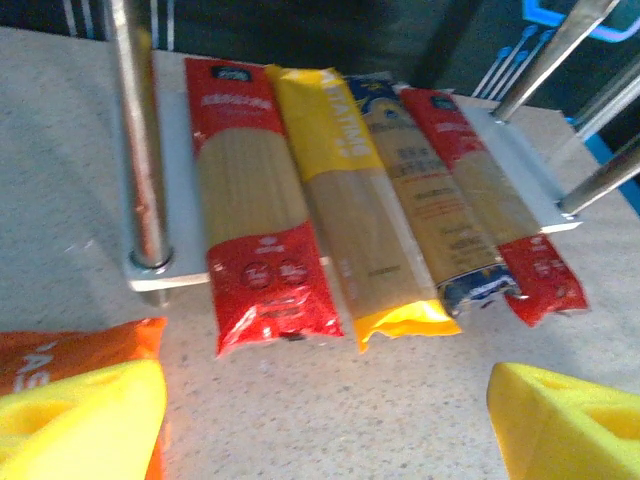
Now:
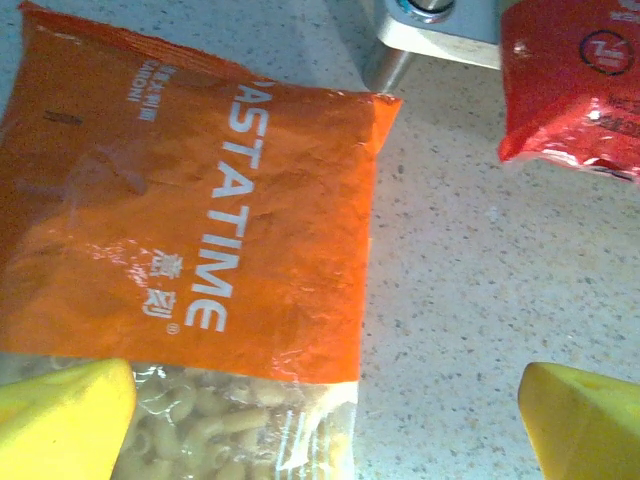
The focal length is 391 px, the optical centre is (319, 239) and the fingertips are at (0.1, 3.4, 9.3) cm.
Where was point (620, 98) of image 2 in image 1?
[269, 300]
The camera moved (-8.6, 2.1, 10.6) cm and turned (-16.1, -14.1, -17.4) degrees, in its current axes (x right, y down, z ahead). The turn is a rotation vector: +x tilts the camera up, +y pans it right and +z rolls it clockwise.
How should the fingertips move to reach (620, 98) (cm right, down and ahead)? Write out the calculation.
Same point in image 1: (269, 300)
Lens distortion: small
With the camera's turn undone = (269, 300) rotated by (16.1, 14.1, 17.4) degrees = (366, 187)
Parallax in x = 366 - 620 = -254 px
Pixels from centre = 366 - 319 = 47 px
Depth = (focal length · move right - pixels from centre · move ahead) / parallax = (391 · (-8.6) - 47 · 10.6) / (-254) = (-3362.6 - 498.2) / (-254) = -3860.8 / (-254) = 15.2 cm
Right of the camera ≈ 11.9 cm
Down from the camera ≈ -5.6 cm
Offset = (right, down, depth) - fingertips = (11.9, -5.6, 15.2) - (0.1, 3.4, 9.3) = (11.8, -9.0, 5.9) cm
If I closed now, would that point be between the fingertips? no
